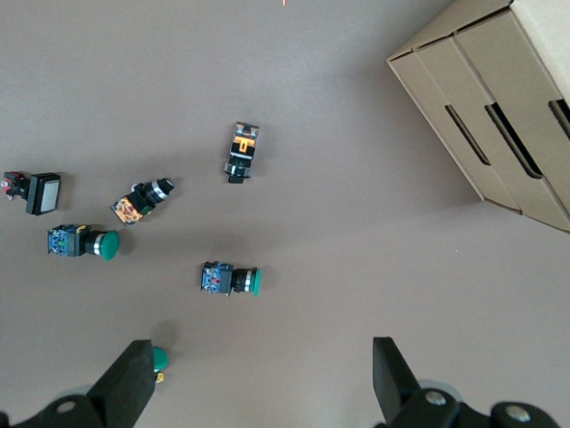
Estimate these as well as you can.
Query: I'm trying to figure out if the point at (523, 55) or the point at (87, 360) is closer to the camera. Which?
Result: the point at (523, 55)
Query: Determine whether the point at (188, 220) is positioned at a distance of less than 20 centimetres from the camera. Reply YES or NO.
Result: NO
Query: How long would a straight line from the point at (523, 55) to the point at (148, 263) be? Round it. Say it as you would aloud.
Result: forty-eight centimetres
Query: What's the distance from my viewpoint to the point at (148, 263)? Round it. Say it as you would aloud.
Result: fifty-two centimetres
Query: At what distance from the camera does the point at (442, 17) appear? Round it. Say it as you would aloud.
Result: forty centimetres
Query: Kindly provide the distance between the point at (543, 31) and the point at (351, 402). Round it. Say it as you would aloud.
Result: fifty-six centimetres
Query: Along the viewing direction, how far away is the point at (351, 402)? Round it. Say it as you would aloud.
Result: sixty centimetres
Query: what is distance of the point at (543, 31) to the camera
Round it. Say it as you would aloud.
Result: twenty-three centimetres
